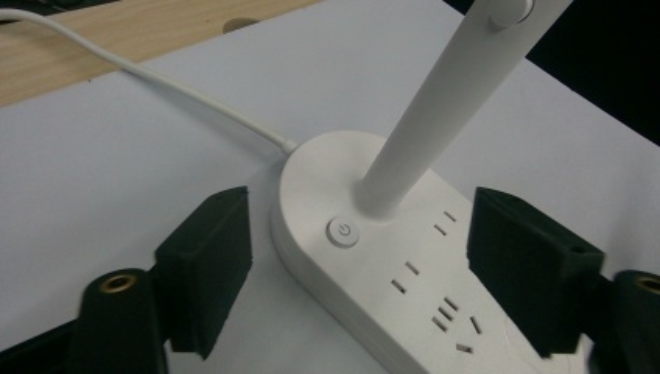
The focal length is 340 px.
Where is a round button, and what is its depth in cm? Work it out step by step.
Pixel: (343, 228)
Edge pixels: (331, 221), (354, 244)
Span in the image = √((354 - 331)² + (244 - 221)²) = 33 px
True span ≈ 1.6 cm
Distance from the camera = focal length · true span / span in the image = 340 · 1.6 / 33 = 16.5 cm
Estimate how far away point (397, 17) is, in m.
0.358
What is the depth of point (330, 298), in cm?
16.0
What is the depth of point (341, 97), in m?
0.265
